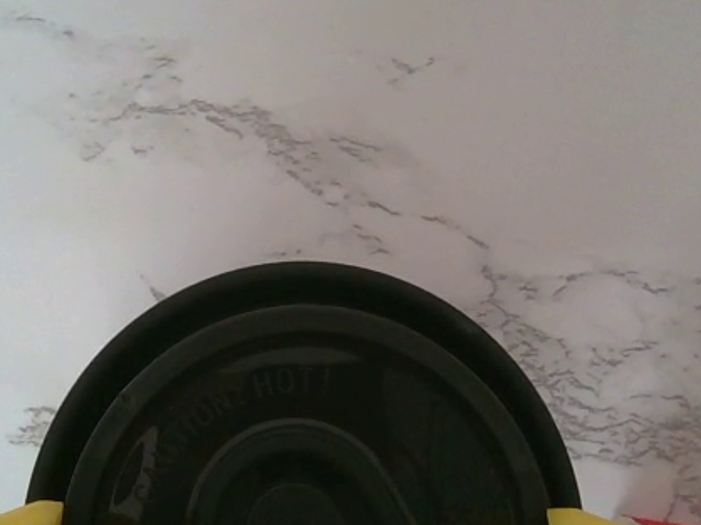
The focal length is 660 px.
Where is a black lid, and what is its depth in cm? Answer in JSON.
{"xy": [307, 499], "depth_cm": 9.1}
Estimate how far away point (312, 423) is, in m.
0.09
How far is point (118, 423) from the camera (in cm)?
9.4
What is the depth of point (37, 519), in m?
0.09
